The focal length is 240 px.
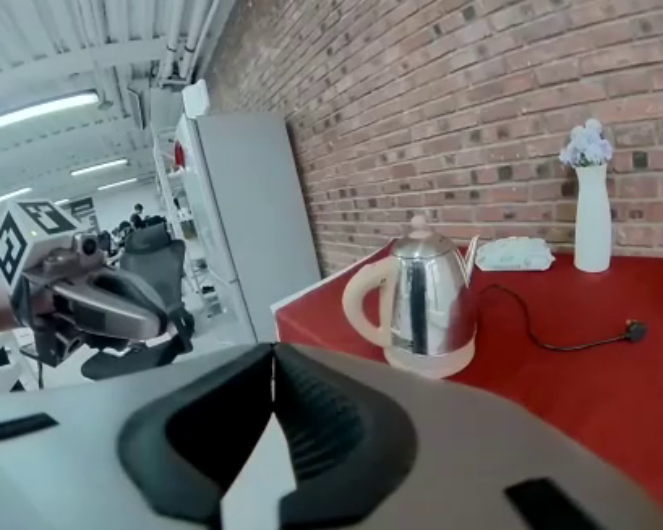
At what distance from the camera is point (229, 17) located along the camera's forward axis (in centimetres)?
118.8

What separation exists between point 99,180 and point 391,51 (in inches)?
201.42

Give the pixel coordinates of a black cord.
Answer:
(563, 349)

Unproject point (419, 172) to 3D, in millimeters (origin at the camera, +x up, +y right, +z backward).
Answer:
(323, 328, -854)

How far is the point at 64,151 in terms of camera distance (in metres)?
2.317

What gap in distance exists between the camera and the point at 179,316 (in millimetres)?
1089

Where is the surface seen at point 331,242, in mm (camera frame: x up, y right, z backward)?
(128, 2, -1401)

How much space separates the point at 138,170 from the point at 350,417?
524.5 cm

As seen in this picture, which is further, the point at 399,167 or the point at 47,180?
the point at 47,180

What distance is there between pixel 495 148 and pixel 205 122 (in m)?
1.161

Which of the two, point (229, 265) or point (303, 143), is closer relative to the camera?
point (229, 265)

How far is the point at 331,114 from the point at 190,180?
0.799 metres

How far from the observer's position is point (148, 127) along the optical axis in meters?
2.743

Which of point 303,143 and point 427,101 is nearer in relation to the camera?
point 427,101

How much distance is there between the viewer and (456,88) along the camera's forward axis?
62.1 centimetres

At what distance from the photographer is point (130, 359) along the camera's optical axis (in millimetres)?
894

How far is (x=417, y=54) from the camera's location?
2.092 ft

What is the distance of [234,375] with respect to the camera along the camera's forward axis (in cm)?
7.5
